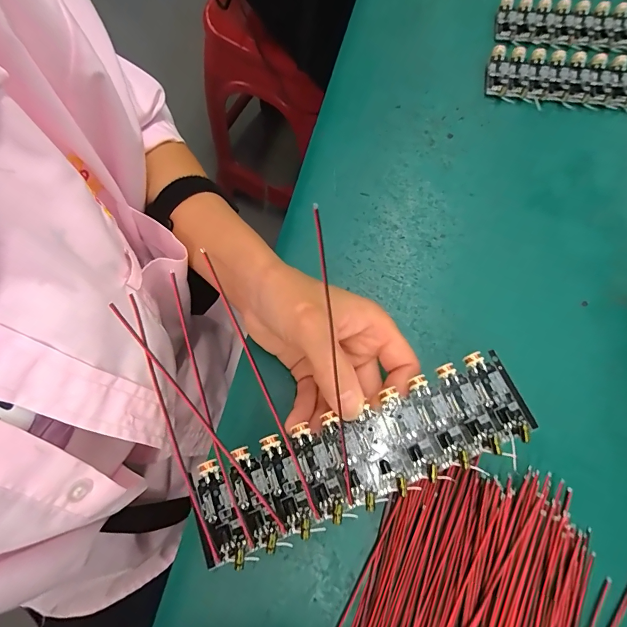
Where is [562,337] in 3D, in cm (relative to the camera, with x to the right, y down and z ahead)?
(16.0, 1.5, 24.9)

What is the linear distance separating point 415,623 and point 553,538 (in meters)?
0.084

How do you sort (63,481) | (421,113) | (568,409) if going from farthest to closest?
1. (421,113)
2. (568,409)
3. (63,481)

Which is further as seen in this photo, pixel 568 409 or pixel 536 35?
pixel 536 35

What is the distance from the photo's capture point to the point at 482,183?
0.942 feet

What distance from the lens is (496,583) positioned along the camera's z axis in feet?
0.643

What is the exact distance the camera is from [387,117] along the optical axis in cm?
31.2

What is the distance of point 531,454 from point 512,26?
0.345m

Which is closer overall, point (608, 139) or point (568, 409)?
point (568, 409)

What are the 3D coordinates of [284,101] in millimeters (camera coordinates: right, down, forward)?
(-55, -405, 737)

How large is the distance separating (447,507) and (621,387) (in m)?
0.134

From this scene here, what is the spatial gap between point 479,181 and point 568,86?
11.7 centimetres

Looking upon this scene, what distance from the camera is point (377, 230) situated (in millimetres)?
277

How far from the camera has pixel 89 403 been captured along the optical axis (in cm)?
19.3

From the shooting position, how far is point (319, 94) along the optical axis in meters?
0.686

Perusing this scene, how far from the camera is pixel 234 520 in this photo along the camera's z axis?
6.93 inches

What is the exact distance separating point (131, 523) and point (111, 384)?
17.6 cm

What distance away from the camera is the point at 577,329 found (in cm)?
25.1

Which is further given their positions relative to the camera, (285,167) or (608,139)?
(285,167)

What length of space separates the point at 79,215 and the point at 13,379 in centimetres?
8.2

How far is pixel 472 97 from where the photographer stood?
310 mm

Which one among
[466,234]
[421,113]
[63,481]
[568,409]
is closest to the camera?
[63,481]

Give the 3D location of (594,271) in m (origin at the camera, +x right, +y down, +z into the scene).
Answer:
(0.188, -0.028, 0.258)
